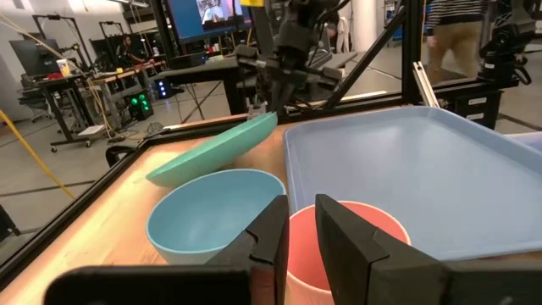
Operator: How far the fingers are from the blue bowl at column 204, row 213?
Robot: Around 11.2 in.
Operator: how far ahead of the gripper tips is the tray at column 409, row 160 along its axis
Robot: Around 13.0 in.
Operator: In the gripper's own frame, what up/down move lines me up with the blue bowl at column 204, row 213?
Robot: 5.6 in down.
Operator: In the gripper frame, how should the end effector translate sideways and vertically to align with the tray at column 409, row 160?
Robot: 8.5 in to the right and 4.2 in down.
